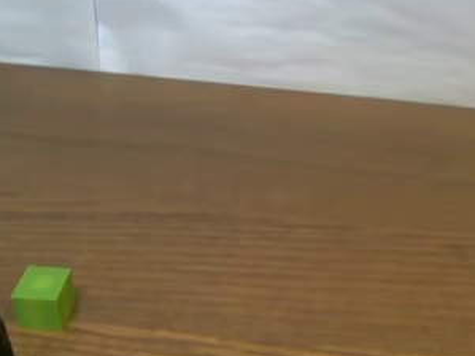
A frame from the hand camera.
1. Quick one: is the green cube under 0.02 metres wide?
no
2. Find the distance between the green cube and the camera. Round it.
0.30 metres
